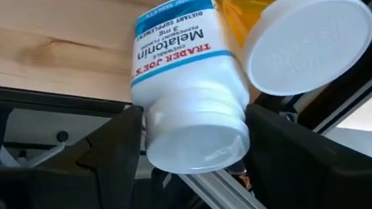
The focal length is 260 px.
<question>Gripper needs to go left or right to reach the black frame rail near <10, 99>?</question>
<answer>left</answer>
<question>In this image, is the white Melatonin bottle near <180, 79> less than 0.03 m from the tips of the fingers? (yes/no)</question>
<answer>Yes</answer>
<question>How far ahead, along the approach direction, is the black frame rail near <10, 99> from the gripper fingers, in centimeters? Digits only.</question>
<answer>6.1</answer>
